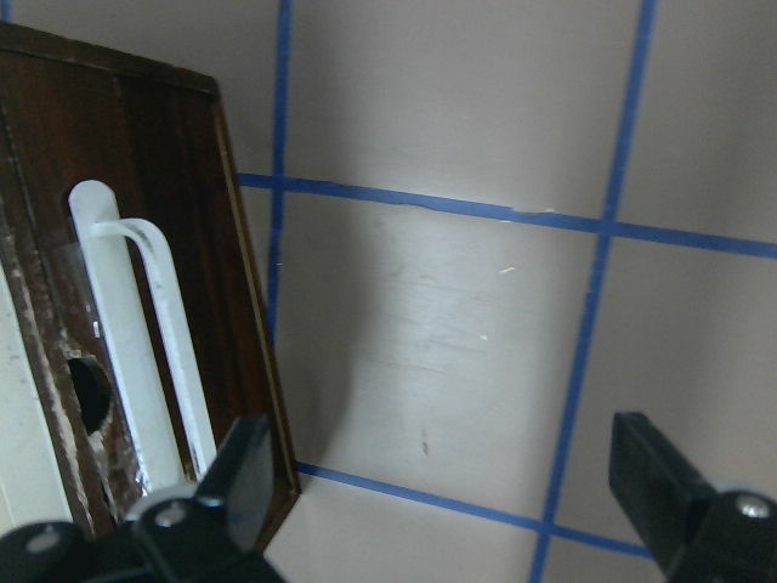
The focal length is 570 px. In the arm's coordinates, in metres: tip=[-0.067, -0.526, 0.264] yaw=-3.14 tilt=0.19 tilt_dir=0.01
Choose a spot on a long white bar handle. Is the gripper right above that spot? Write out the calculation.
Long white bar handle: pixel (101, 231)
Spot straight below the gripper: (490, 269)
Offset right in the image ≈ -0.181 m
Offset up in the image ≈ 0.043 m
Image right, in the arm's axes = (cos(yaw), sin(yaw)) = (cos(-3.14), sin(-3.14)) = (-1.000, -0.002)
Image up, in the arm's axes = (-sin(yaw), cos(yaw)) = (0.002, -1.000)
Move = offset right × image right + offset up × image up = -0.181 × (-1.000, -0.002) + 0.043 × (0.002, -1.000) = (0.181, -0.043) m
New position = tip + move = (-0.067, -0.526) + (0.181, -0.043) = (0.114, -0.569) m
Length of the move = √(0.181² + (-0.043)²) = 0.186 m
Lined up (within 0.02 m)? 0.186 ≥ 0.02, so no
